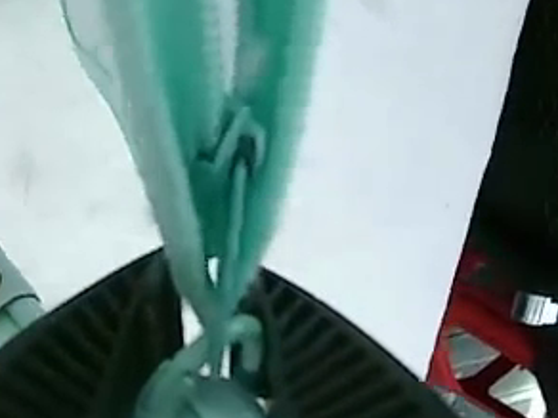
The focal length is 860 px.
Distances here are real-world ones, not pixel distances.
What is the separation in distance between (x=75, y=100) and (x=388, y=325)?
24.6 centimetres

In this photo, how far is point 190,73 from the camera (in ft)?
0.407

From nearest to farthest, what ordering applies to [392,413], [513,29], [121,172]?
1. [392,413]
2. [121,172]
3. [513,29]

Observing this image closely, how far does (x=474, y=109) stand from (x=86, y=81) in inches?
9.09

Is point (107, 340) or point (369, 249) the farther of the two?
point (369, 249)

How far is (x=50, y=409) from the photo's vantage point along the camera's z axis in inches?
3.96

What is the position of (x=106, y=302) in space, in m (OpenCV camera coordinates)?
(-0.024, 0.013, 0.122)

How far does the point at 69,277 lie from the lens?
14.20 inches

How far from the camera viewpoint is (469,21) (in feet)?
1.463

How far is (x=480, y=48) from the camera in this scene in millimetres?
458

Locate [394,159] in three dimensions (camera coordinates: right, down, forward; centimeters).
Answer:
(6.0, -2.6, 45.2)

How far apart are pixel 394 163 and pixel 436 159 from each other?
3.0cm

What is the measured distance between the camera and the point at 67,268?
359mm

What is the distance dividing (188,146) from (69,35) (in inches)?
8.34

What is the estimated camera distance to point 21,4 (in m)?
0.304

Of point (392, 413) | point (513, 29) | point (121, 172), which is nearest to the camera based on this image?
point (392, 413)

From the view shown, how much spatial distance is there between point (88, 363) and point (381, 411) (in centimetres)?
3.7

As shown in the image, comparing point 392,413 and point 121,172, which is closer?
point 392,413

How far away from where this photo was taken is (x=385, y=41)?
0.416 metres

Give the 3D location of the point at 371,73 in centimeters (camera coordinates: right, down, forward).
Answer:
(4.5, -6.6, 41.9)

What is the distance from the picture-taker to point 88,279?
36.7 centimetres

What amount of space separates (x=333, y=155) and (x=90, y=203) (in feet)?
0.424
